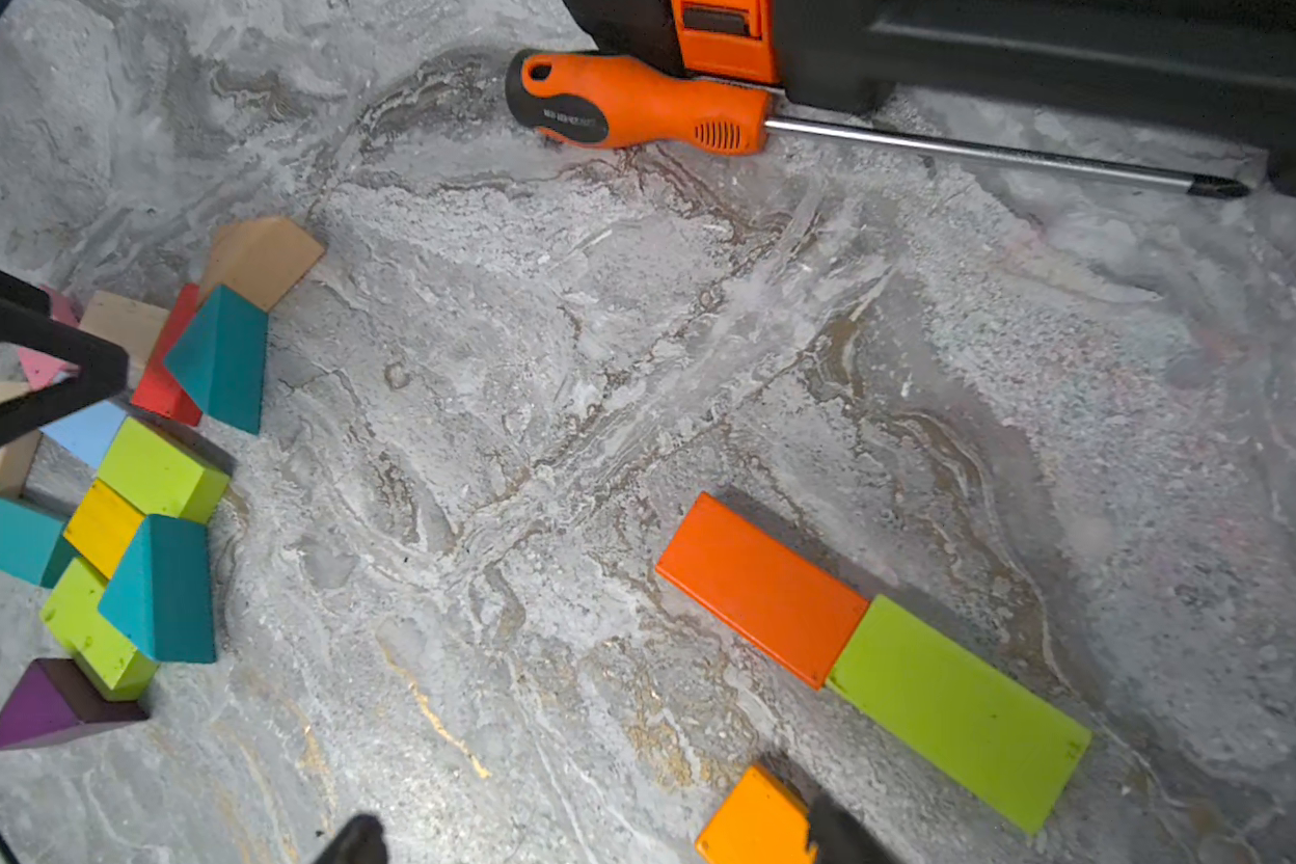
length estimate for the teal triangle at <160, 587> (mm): 55
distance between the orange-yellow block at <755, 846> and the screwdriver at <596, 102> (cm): 25
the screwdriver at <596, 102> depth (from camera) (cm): 27
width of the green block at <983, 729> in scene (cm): 3
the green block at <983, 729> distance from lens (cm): 19
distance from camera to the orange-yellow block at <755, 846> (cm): 20
